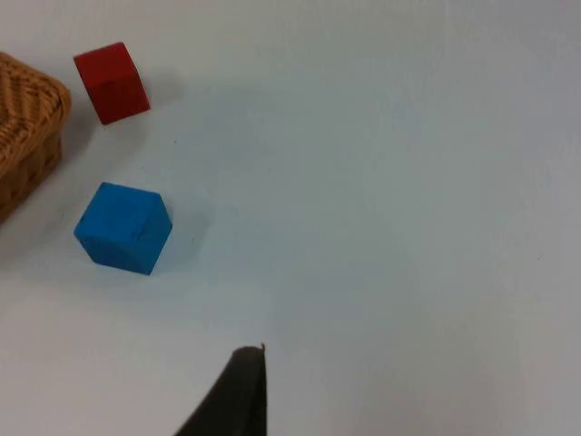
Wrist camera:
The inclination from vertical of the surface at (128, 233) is 86°.
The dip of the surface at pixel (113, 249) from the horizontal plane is 89°.
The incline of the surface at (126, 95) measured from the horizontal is 89°.
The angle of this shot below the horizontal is 56°.
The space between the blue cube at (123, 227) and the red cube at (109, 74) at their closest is 11.2 centimeters.
